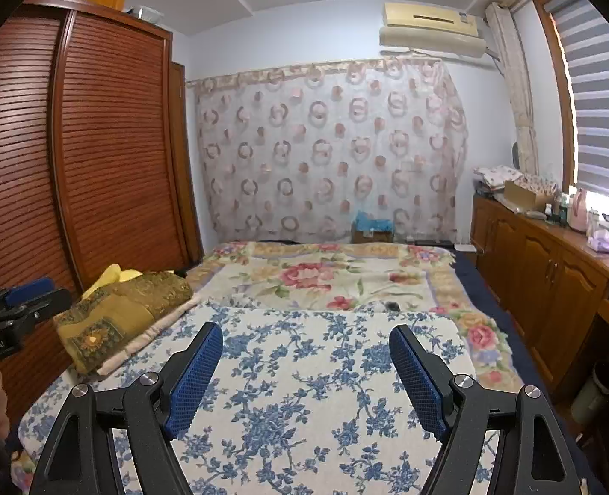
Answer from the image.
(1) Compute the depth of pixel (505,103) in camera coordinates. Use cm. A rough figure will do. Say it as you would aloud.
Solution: one hundred fifty centimetres
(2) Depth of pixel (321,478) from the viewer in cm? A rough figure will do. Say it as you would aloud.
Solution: nineteen centimetres
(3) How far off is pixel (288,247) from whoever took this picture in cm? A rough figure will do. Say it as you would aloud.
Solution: one hundred fifty-three centimetres
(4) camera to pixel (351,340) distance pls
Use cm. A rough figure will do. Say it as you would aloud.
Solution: forty centimetres
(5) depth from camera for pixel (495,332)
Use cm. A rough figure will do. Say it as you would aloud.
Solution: sixty-nine centimetres
